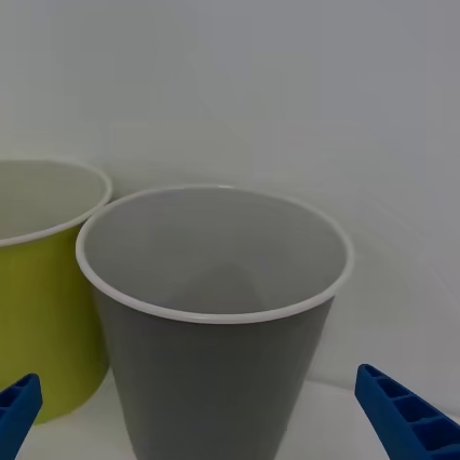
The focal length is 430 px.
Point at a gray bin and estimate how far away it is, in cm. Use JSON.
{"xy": [211, 328], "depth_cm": 24.8}
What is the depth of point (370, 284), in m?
0.42
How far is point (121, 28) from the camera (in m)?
0.38
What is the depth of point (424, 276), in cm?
40.2
